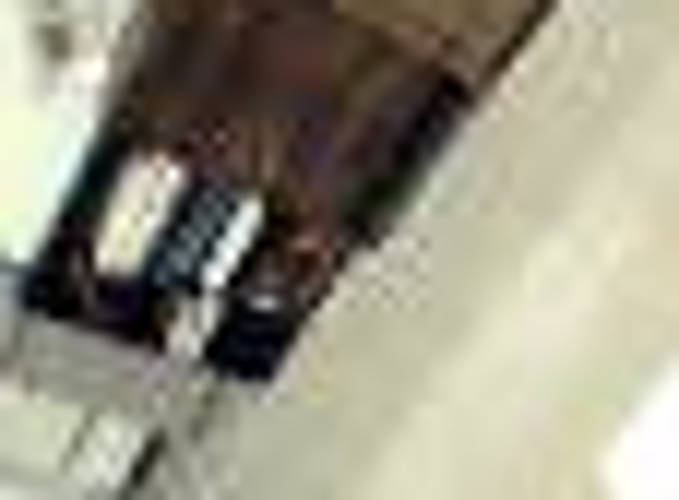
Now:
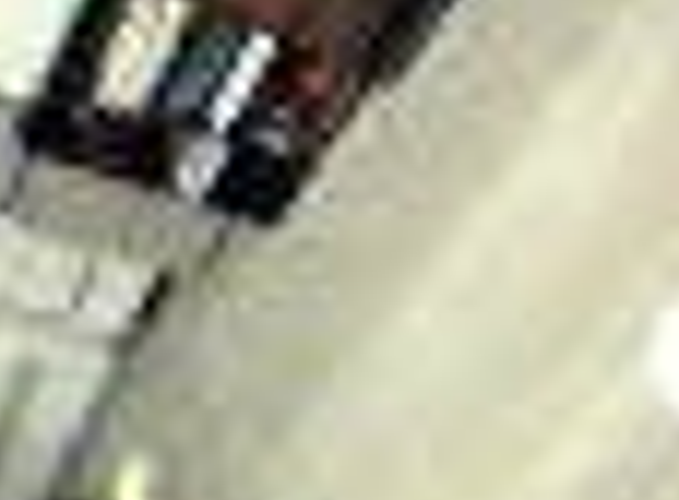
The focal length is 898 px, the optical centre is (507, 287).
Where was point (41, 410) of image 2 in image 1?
out of view
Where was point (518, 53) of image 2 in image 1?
[492, 218]
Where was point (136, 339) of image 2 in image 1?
[131, 496]
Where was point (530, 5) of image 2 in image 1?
[502, 173]
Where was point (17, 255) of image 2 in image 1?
[13, 412]
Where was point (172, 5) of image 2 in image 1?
[166, 172]
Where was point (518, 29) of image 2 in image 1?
[491, 195]
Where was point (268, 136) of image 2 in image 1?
[257, 300]
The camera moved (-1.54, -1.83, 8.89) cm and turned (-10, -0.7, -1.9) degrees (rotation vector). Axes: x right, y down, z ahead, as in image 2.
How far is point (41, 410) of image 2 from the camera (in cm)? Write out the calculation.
Same point in image 1: out of view, so can't triangulate
Depth by eye ≈ 335.1 cm
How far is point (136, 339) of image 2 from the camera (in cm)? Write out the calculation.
Same point in image 1: (131, 496)
Lens distortion: too large to triangulate
Depth by eye ≈ 333.9 cm
